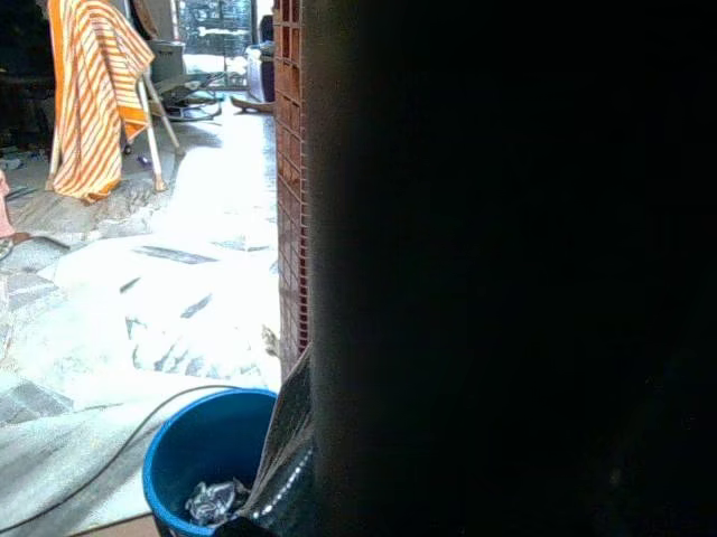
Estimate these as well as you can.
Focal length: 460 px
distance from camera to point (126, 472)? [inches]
36.6 inches
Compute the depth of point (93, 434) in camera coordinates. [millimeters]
997 millimeters
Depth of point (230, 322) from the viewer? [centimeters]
134.8 centimeters
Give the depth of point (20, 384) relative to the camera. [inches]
43.6 inches
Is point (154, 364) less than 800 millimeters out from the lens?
nope
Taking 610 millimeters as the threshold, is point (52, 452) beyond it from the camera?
yep
